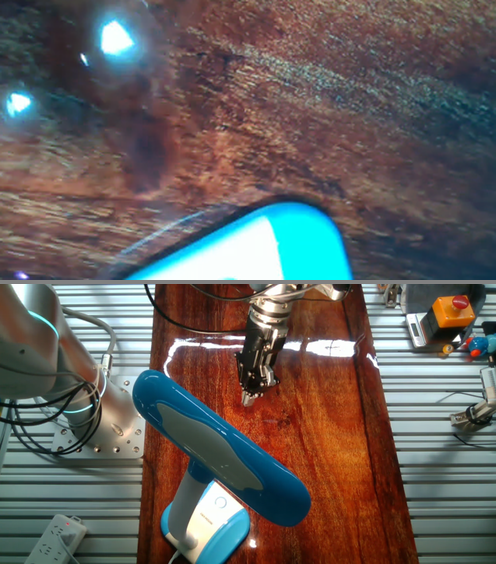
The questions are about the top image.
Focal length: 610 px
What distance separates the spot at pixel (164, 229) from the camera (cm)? 36.0 cm, roughly.
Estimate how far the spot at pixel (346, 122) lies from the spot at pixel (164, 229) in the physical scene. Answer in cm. 13.0 cm
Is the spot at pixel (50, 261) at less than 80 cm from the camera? Yes.
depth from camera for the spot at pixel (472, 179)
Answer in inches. It's about 17.7 in away.
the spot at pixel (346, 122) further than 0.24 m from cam Yes.
